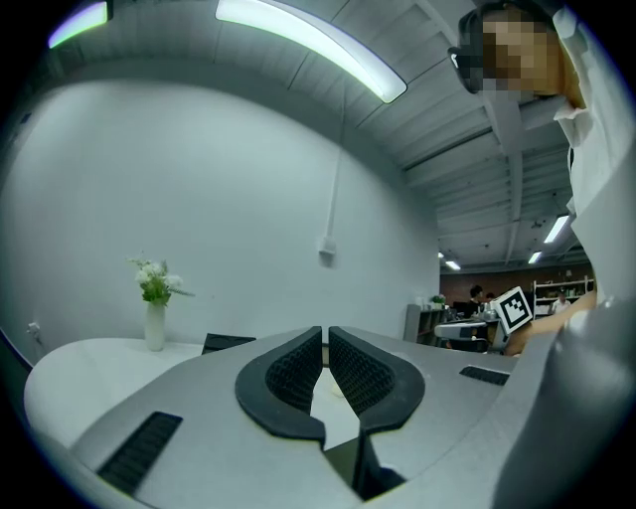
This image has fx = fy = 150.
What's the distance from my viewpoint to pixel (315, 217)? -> Depth: 86.5cm.
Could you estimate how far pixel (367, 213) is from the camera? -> Maybe 110.2cm.
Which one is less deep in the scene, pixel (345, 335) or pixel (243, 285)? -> Pixel (345, 335) is closest.
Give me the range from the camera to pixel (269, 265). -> About 70.6cm from the camera.
